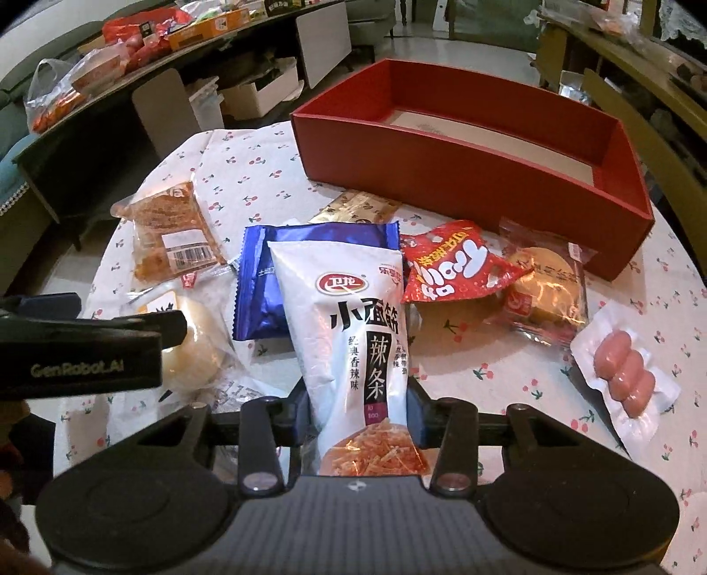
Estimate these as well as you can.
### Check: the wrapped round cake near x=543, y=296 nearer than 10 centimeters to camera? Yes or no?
No

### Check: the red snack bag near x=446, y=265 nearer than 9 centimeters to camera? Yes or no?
No

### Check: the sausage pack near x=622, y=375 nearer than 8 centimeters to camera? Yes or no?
No

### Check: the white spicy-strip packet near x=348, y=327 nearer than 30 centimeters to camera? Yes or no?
Yes

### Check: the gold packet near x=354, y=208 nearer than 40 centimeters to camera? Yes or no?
Yes

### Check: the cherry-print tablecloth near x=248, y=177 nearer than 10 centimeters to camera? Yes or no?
No

